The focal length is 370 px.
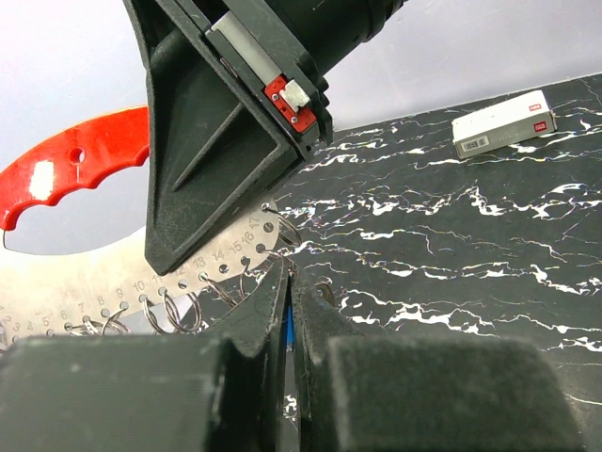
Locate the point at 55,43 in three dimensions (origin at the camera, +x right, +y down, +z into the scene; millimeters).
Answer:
(-347, -267, 528)

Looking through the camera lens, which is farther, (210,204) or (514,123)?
(514,123)

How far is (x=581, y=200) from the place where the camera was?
37.2 centimetres

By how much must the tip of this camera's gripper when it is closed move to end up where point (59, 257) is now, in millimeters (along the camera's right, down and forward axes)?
(-105, -6, 17)

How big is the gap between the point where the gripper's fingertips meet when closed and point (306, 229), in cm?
46.2

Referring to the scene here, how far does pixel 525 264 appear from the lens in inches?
14.10

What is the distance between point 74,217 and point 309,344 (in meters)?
0.581

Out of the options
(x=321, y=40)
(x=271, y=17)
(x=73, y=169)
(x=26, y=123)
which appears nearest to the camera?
(x=271, y=17)

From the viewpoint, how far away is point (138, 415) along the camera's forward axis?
0.030 meters

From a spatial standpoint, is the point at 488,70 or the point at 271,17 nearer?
the point at 271,17

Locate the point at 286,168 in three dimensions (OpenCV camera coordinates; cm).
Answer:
(-0.3, -2.3, 14.0)

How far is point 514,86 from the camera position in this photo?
0.589 m

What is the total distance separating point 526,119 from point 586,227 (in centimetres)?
17.2

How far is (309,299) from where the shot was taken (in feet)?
0.344

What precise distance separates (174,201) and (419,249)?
359 mm

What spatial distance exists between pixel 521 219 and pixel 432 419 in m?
0.434

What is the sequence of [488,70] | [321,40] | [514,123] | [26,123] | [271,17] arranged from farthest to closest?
[488,70]
[26,123]
[514,123]
[321,40]
[271,17]

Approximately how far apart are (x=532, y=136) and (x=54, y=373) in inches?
21.99

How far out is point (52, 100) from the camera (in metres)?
0.526

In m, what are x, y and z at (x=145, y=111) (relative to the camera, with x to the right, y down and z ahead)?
(-0.065, -0.051, 0.159)

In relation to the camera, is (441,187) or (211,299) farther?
(211,299)

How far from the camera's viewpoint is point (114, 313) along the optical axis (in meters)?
0.163

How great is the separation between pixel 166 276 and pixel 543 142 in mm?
485

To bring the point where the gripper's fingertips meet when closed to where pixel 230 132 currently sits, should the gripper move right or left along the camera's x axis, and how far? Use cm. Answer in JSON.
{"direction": "left", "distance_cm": 2.2}

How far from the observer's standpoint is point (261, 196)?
0.149 meters

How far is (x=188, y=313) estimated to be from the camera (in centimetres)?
62.9

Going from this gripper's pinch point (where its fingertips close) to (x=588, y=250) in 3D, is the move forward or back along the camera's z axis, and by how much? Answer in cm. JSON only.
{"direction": "forward", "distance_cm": 18.5}
